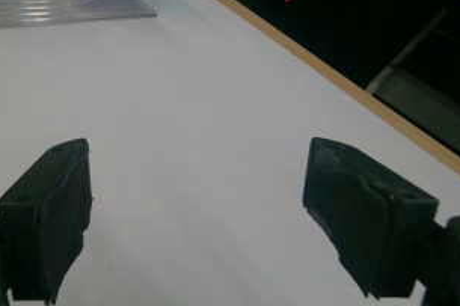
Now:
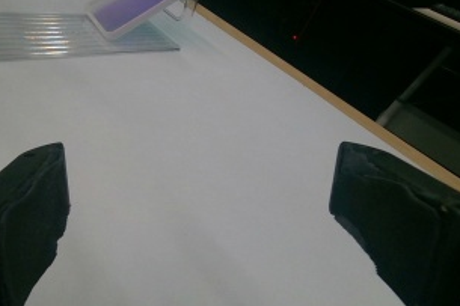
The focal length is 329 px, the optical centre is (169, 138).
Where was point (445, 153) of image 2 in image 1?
[434, 118]
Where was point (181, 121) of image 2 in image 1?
[155, 99]
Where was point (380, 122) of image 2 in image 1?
[371, 90]
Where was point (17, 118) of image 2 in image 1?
out of view
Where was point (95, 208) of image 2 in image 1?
hidden
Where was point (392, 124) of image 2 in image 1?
[383, 90]
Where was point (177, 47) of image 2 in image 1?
[154, 13]
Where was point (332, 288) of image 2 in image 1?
[315, 286]
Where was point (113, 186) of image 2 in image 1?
hidden
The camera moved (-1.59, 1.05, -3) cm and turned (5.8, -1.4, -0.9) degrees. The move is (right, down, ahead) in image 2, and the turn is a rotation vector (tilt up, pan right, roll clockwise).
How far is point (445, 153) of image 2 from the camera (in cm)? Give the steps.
Same point in image 1: (434, 118)
Lens distortion: small
Without the rotation = (434, 118) rotated by (-5.8, 1.4, 0.9) degrees = (447, 156)
Shift in y = 156 − 153 = 3 px, too small to triangulate
Estimated depth ≈ 143.3 cm
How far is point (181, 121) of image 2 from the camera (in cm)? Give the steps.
Same point in image 1: (155, 99)
Lens distortion: small
Without the rotation = (155, 99) rotated by (-5.8, 1.4, 0.9) degrees = (163, 132)
Shift in x = 163 − 181 = -18 px
Pixels from centre = 163 − 169 = -6 px
Depth = (focal length × move right − pixels from centre × move ahead) / shift = (329 × (-1.59) − (-6) × (-3)) / (-18) = (-523.11 − 18) / (-18) = -541.11 / (-18) = 30.1 cm
